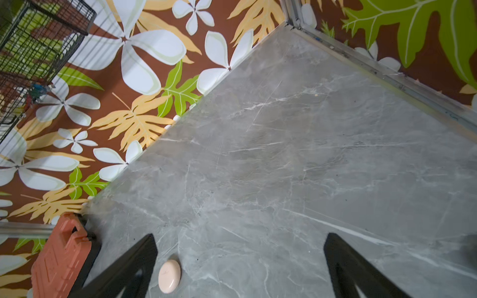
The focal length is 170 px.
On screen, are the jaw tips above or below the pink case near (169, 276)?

Above

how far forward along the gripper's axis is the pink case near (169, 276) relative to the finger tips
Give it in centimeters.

11.9 cm

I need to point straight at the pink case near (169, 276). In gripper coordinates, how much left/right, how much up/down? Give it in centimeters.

Left 13.0 cm and down 25.6 cm

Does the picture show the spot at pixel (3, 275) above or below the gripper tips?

Below

